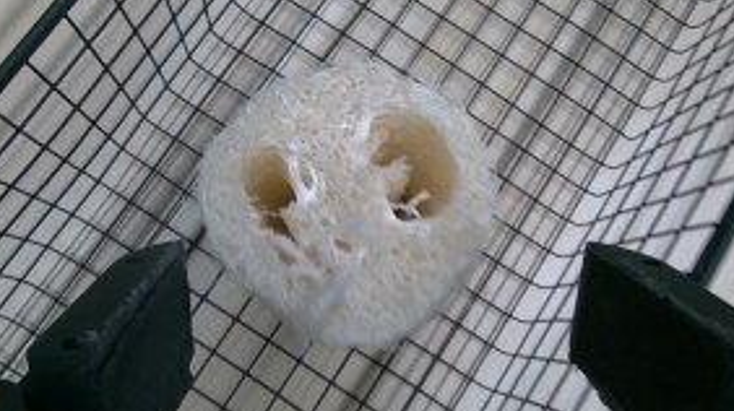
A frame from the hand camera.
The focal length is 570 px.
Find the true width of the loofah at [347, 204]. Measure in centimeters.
Probably around 5.9 cm.
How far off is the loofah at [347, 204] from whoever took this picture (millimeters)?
Depth: 113 mm.
